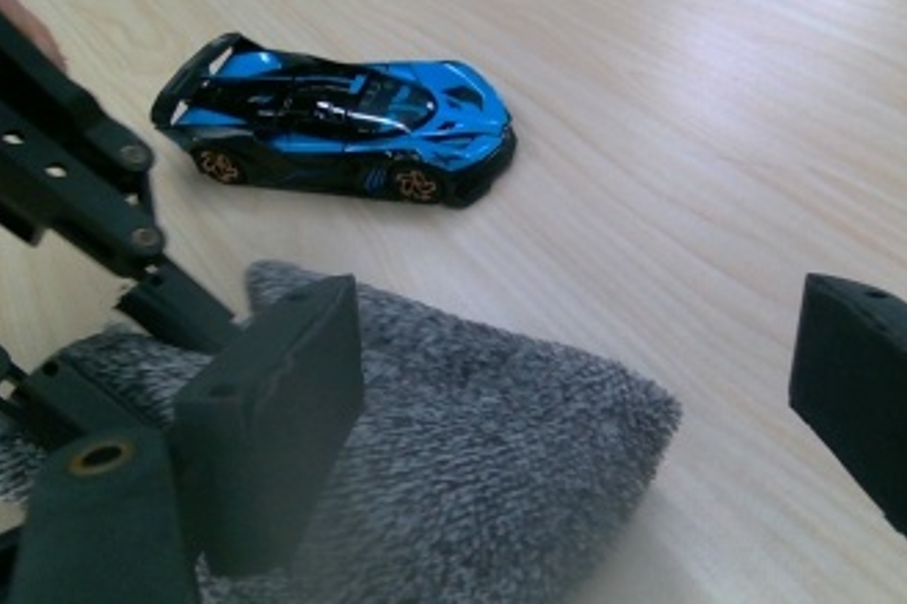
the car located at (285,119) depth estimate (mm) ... 247
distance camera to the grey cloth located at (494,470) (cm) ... 15.3
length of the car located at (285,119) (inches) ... 6.1
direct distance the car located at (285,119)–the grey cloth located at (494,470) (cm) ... 17.4
